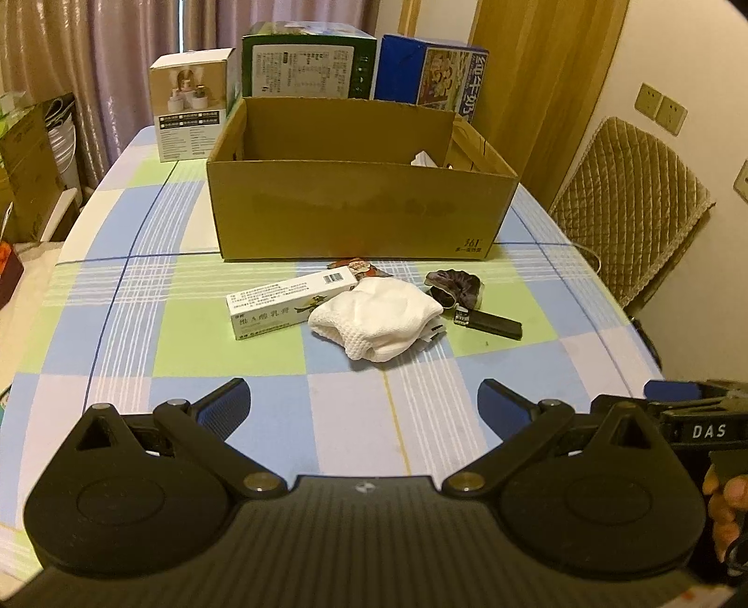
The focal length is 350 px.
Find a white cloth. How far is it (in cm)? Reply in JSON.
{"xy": [375, 319], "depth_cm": 30.0}
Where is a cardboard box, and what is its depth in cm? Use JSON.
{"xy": [307, 178], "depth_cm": 32.5}
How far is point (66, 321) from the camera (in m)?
0.294
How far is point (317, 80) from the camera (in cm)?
46.3
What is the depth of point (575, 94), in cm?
77.8
